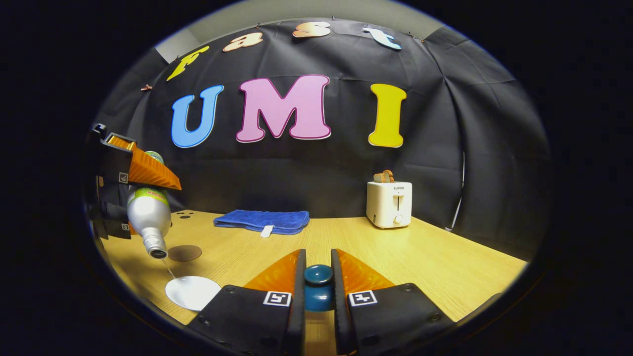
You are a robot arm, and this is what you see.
Okay, the dark blue teacup lid at pixel (318, 274) versus the spot at (416, 263): which one's closer to the camera?

The dark blue teacup lid at pixel (318, 274)

how far away is the spot at (243, 264) from the camera in this shot

Roughly 10.5 in

Estimate depth: the folded blue cloth at pixel (262, 220).

Roughly 22.0 in

